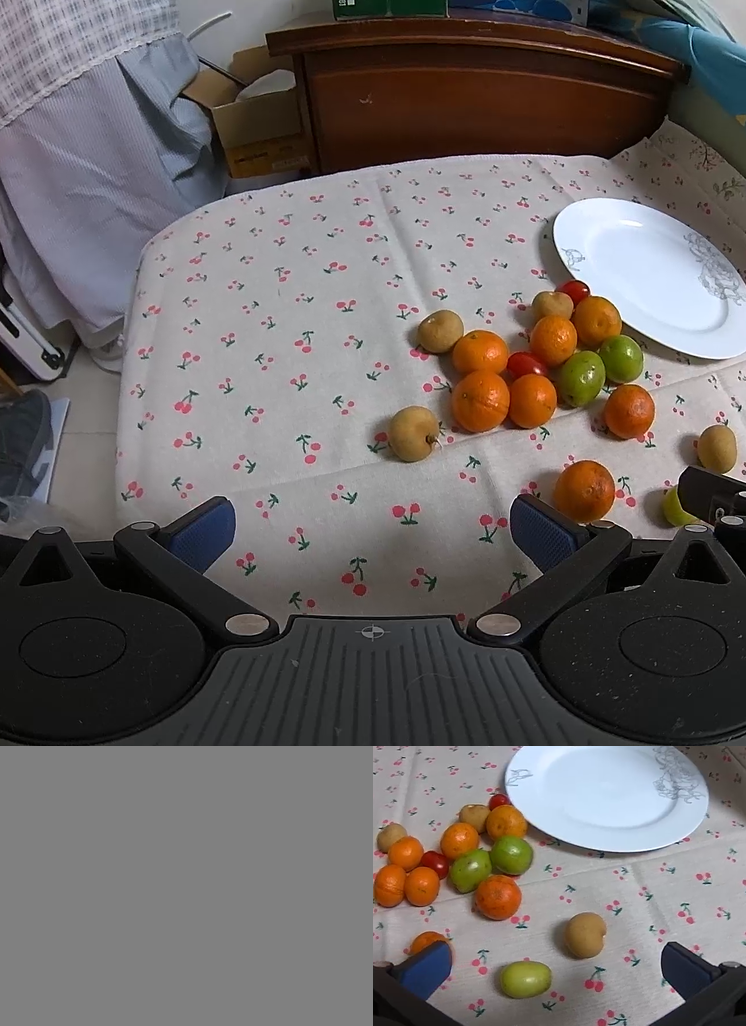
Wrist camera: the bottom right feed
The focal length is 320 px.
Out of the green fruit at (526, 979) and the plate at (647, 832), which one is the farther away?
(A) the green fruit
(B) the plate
B

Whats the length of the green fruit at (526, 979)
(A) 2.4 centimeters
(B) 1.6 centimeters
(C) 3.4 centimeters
C

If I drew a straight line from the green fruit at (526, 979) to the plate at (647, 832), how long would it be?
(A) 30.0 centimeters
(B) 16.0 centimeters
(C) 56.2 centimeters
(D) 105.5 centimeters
B

